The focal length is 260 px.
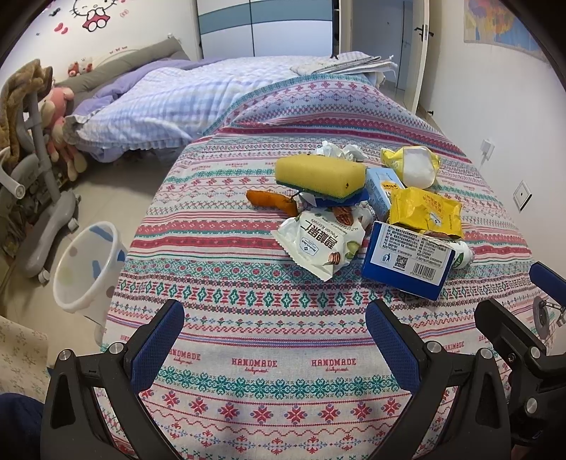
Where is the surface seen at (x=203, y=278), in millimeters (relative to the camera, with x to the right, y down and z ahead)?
(-79, 41, 231)

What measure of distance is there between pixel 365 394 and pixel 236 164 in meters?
0.377

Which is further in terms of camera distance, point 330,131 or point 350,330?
point 330,131

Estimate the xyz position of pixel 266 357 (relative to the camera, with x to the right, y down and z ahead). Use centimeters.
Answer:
(-0.9, 10.3, 17.7)

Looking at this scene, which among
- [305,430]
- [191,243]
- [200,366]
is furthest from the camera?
[191,243]

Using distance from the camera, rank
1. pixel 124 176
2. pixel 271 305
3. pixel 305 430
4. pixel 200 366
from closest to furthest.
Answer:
pixel 305 430, pixel 200 366, pixel 271 305, pixel 124 176

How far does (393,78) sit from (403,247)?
12.734ft

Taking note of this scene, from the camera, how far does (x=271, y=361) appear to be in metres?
0.175

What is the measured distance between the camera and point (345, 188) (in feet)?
0.635

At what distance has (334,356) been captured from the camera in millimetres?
174

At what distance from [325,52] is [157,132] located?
2086mm

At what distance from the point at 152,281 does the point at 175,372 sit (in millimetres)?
111

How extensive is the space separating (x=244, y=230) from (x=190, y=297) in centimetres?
10.3

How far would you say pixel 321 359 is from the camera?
0.173m

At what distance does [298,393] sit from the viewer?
0.155 meters

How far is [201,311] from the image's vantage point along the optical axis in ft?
0.677

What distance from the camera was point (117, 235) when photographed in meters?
0.298

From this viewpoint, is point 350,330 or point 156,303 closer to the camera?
point 350,330

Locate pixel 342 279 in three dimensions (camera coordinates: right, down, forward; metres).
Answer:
(0.069, 0.041, 0.223)

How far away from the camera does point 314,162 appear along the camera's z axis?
0.213 meters

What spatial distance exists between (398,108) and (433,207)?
0.978 ft

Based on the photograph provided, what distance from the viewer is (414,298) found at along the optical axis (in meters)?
0.202
